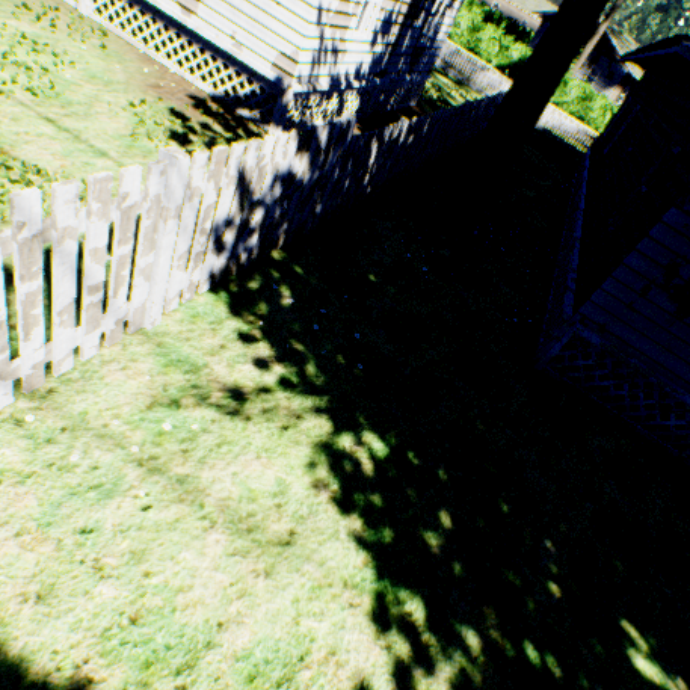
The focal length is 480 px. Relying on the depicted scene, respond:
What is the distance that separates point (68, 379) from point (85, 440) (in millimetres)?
701

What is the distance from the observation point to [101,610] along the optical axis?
130 inches

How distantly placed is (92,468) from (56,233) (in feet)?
6.13

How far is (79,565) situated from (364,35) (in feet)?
40.8

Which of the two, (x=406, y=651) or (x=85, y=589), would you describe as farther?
(x=406, y=651)

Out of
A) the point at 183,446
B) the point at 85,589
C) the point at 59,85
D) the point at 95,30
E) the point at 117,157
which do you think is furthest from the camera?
the point at 95,30

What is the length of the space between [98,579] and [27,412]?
1.61 metres

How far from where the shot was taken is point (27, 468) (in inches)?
152

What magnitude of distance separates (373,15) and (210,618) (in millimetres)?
12759

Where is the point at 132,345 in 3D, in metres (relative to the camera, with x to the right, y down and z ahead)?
(-2.21, 0.03, 5.18)

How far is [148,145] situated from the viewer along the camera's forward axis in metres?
8.45

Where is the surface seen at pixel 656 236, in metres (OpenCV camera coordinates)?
(4.31, -1.47, 6.64)

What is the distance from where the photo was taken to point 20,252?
3370mm

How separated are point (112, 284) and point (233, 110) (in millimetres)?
8049

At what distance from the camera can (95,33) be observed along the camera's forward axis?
11.1 m

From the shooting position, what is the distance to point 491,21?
1968 inches

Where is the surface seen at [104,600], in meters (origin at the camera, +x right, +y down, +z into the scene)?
(-1.70, 1.82, 3.36)

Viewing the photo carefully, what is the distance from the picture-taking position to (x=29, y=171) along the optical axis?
260 inches

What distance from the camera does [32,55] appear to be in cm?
915

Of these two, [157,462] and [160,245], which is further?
[160,245]

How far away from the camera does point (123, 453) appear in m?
4.24

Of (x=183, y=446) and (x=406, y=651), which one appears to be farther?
(x=183, y=446)

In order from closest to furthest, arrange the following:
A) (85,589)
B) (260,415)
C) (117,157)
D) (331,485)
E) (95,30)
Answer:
(85,589), (331,485), (260,415), (117,157), (95,30)
